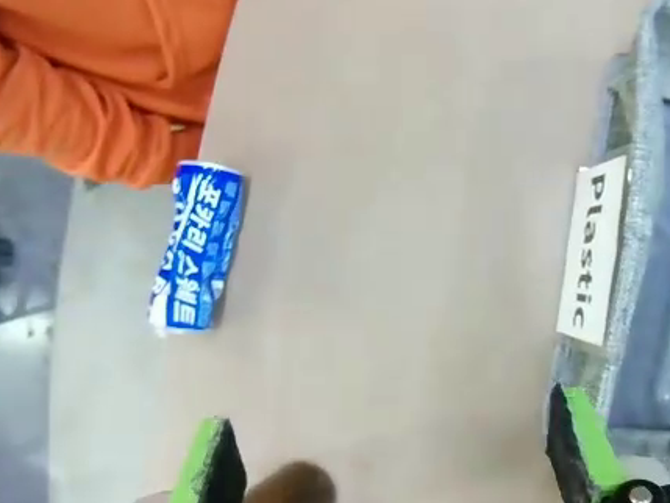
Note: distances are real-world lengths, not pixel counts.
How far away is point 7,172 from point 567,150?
197.2 centimetres

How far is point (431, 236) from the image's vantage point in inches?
15.53

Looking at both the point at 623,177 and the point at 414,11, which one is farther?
the point at 414,11

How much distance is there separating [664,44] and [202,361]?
415 millimetres

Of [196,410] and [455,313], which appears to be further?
[196,410]

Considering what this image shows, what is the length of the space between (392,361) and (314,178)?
14.8 centimetres

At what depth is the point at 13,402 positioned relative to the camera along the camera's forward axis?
1715 mm

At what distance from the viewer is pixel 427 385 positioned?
389 millimetres

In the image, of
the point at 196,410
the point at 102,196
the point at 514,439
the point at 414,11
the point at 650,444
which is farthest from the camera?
the point at 102,196

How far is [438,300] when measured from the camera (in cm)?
39.0

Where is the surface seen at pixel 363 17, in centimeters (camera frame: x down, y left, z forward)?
(-18.5, -2.1, 42.3)

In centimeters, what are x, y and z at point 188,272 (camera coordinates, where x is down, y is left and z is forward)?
(1.5, 10.9, 41.1)

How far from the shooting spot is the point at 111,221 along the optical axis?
1589 millimetres

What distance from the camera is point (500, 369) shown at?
0.372m

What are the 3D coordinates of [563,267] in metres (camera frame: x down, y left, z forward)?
(0.011, -0.154, 0.362)

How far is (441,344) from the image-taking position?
387mm

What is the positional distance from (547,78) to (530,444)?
0.850 feet

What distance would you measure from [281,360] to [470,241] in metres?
0.168

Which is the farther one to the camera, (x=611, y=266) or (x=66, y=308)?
(x=66, y=308)

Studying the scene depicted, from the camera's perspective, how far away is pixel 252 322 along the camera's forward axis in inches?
17.22

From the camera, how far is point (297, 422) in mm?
420

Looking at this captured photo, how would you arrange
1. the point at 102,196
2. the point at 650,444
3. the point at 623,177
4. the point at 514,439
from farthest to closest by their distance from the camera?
1. the point at 102,196
2. the point at 514,439
3. the point at 650,444
4. the point at 623,177

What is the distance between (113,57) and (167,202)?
1.059 m
